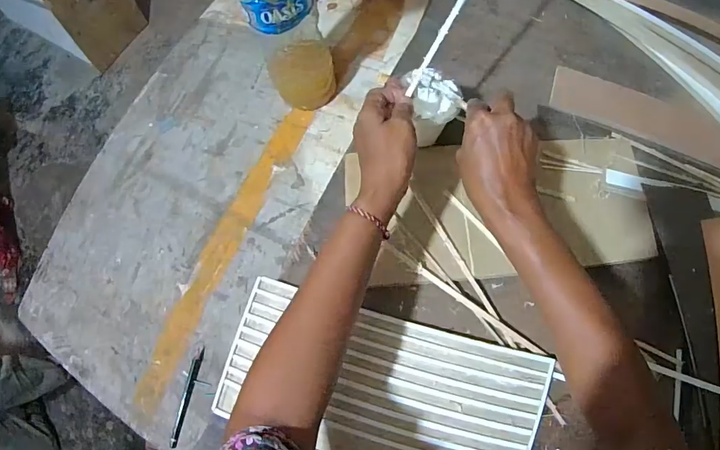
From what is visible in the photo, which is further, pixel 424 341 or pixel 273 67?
pixel 273 67

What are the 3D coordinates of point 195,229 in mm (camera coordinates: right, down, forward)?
(-234, 8, 593)

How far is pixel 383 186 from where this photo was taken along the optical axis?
35.8cm

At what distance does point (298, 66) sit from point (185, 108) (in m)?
0.24

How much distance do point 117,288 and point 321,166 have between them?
35.6 centimetres

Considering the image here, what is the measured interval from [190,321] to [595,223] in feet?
1.71

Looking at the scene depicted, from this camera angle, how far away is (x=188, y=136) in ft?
2.13

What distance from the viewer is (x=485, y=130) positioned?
1.081 ft

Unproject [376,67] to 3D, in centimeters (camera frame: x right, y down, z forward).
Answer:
(2.4, -24.1, 64.3)

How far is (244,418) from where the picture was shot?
0.30 meters

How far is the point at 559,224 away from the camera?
47.2cm

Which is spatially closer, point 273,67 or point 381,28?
point 273,67

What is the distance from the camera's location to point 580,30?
1.881ft

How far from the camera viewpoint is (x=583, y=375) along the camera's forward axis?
0.29 metres

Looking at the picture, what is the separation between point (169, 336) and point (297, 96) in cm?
37.7

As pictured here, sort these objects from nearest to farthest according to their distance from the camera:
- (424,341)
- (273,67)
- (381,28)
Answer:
1. (424,341)
2. (273,67)
3. (381,28)

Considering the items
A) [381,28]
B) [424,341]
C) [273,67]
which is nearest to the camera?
[424,341]

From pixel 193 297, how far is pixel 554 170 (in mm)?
491

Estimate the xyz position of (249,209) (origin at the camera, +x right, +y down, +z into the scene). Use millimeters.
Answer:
(-152, -20, 592)

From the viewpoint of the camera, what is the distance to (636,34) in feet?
1.82

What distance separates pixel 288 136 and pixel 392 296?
291 mm

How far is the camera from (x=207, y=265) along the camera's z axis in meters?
0.57
